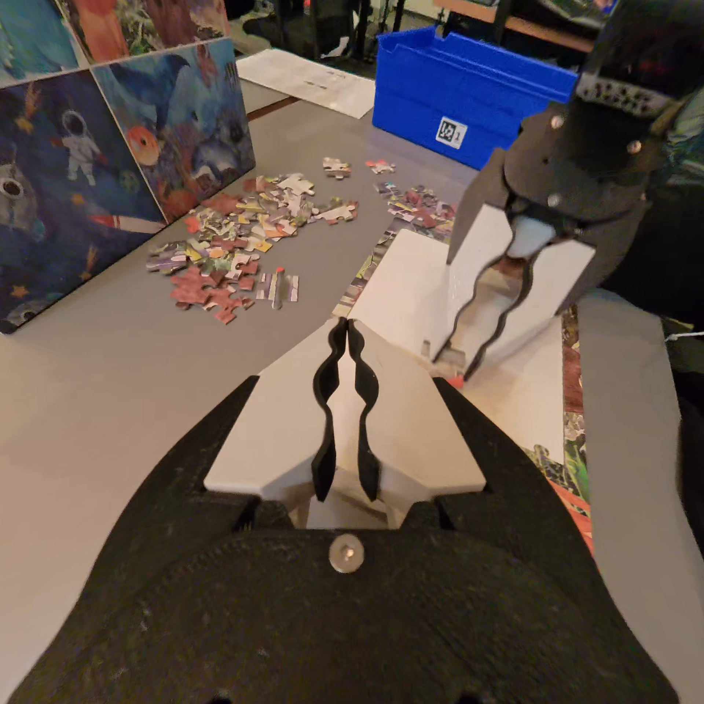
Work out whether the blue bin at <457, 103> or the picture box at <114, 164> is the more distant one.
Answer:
The blue bin
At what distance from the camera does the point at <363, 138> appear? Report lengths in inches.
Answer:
About 18.1 inches
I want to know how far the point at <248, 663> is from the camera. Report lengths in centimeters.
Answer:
About 3.9 centimeters
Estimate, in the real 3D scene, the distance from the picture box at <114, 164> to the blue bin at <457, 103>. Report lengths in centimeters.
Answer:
About 43.1 centimeters
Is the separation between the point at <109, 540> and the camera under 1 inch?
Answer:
No
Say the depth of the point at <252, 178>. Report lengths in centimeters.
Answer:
About 35.0 centimeters
